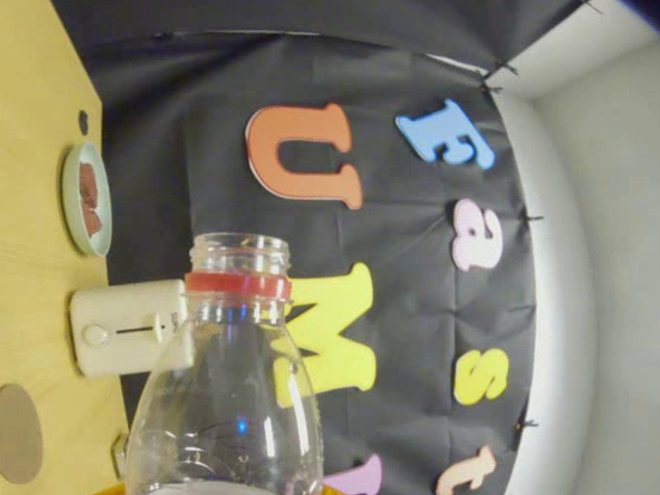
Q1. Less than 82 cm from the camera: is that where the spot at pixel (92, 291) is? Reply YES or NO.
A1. YES

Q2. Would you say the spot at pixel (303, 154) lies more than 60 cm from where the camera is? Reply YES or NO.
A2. YES

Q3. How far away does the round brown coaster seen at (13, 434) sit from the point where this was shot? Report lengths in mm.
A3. 217 mm from the camera.

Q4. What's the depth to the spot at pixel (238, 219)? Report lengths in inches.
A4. 34.0 in, roughly.

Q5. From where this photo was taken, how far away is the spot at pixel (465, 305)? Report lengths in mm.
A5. The camera is 1172 mm from the spot at pixel (465, 305).

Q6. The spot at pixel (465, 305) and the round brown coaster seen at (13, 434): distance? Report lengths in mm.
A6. Around 1184 mm, point to point.

